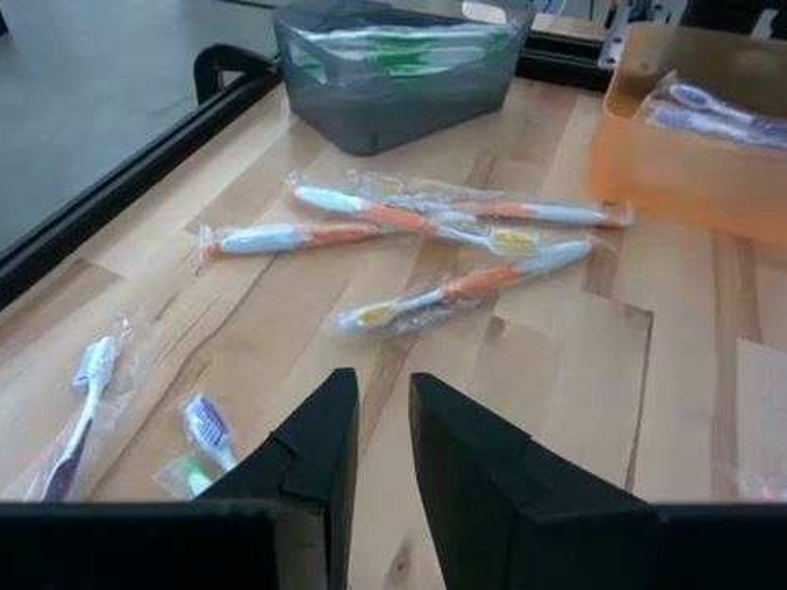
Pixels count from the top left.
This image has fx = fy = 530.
### Starting from the current fingertip position, how should the arm move in the gripper frame to reach the dark grey bin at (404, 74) (m)? Round it. Digits only. Positive means right and down and forward.
(0.04, -0.08, 0.36)

